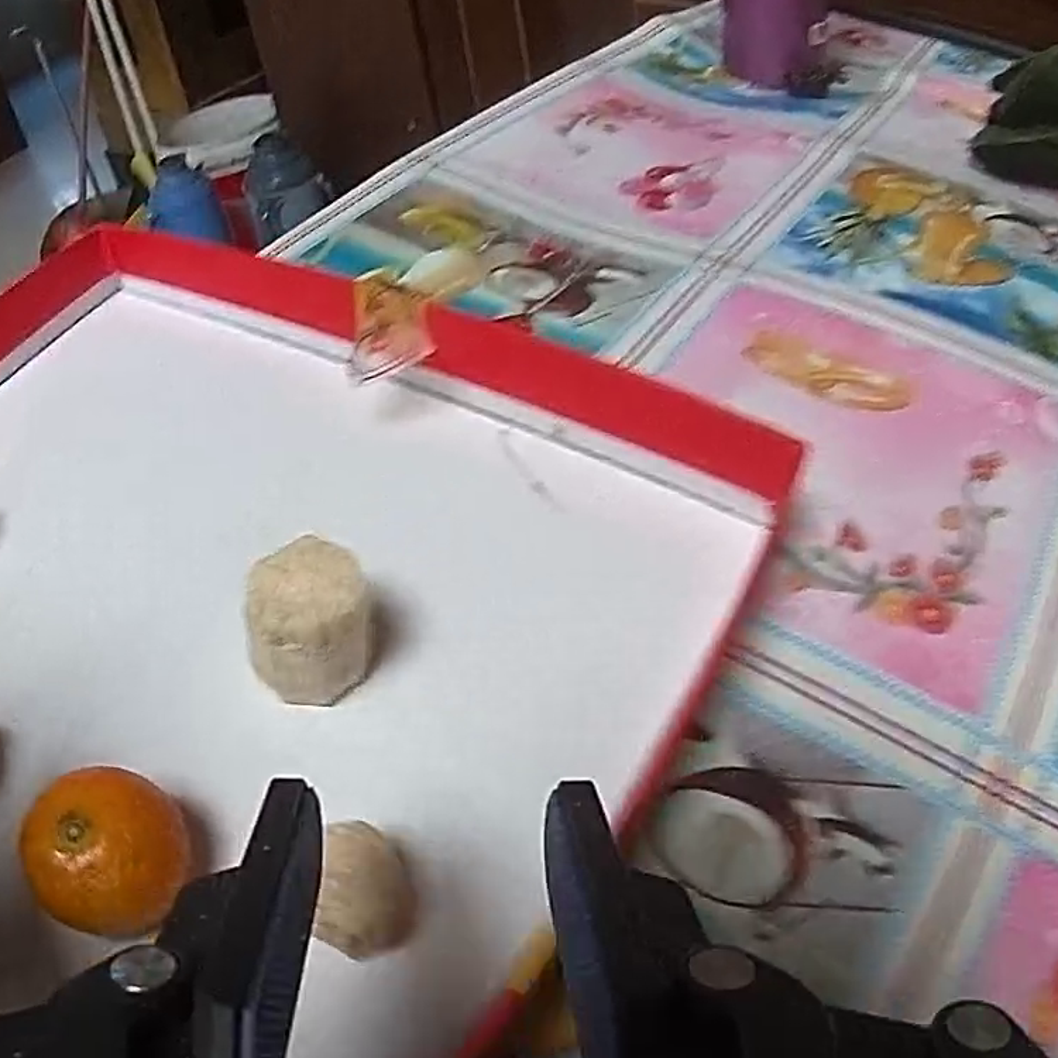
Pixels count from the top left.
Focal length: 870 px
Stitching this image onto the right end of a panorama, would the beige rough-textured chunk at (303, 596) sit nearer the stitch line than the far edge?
yes
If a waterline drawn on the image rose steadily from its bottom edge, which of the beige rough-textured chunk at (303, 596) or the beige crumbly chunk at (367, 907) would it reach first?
the beige crumbly chunk
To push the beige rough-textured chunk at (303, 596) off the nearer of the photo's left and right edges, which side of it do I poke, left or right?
right
